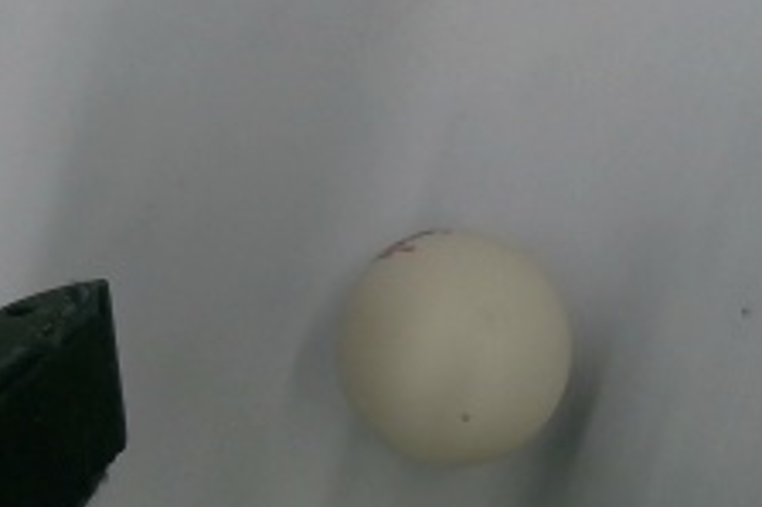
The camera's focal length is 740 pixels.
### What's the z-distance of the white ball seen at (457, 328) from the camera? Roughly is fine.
It's about 11 cm away.

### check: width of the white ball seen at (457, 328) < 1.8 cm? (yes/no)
no

